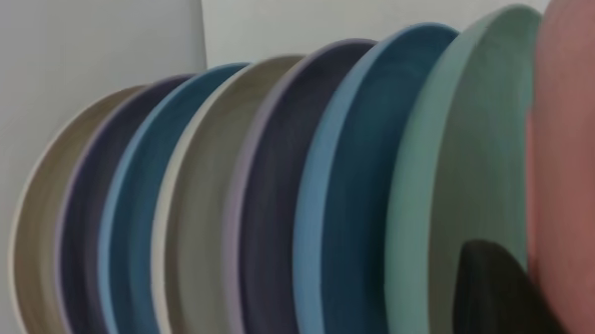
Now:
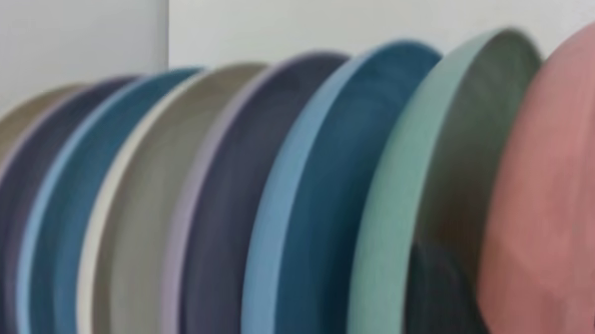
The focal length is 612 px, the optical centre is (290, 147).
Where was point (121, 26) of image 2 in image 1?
[162, 32]
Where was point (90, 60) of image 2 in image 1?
[137, 66]
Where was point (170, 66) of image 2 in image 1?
[209, 64]
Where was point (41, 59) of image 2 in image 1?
[95, 70]
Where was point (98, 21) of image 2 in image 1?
[141, 30]
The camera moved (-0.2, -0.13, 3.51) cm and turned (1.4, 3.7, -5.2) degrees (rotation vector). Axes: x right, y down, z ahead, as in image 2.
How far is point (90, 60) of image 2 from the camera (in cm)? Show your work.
Same point in image 1: (137, 66)
Lens distortion: small
Without the rotation = (137, 66) rotated by (-1.4, -3.7, 5.2) degrees = (102, 64)
Shift in x = 102 - 90 = 12 px
Pixels from centre = 102 - 290 = -188 px
Depth = (focal length * move right - pixels from centre * move ahead) / shift = (612 * (-0.2) - (-188) * 3.51) / 12 = (-122.4 - (-659.88)) / 12 = 537.48 / 12 = 44.8 cm
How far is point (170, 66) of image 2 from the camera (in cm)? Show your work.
Same point in image 1: (209, 64)
Lens distortion: small
Without the rotation = (209, 64) rotated by (-1.4, -3.7, 5.2) degrees = (176, 70)
Shift in x = 176 - 170 = 6 px, too small to triangulate
Depth by eye ≈ 47.5 cm
